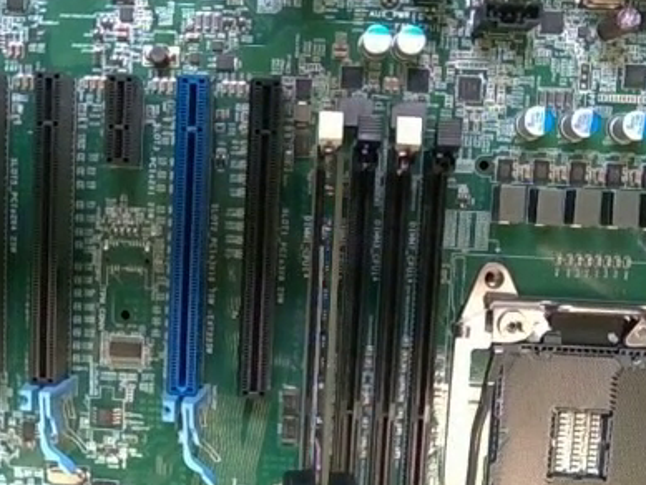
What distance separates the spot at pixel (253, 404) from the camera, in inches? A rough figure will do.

I'd estimate 8 inches.

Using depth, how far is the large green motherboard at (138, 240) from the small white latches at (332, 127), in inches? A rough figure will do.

About 3 inches apart.

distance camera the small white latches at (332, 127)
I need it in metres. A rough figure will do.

Depth: 0.17 metres.

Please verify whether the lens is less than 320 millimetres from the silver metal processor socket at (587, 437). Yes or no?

yes

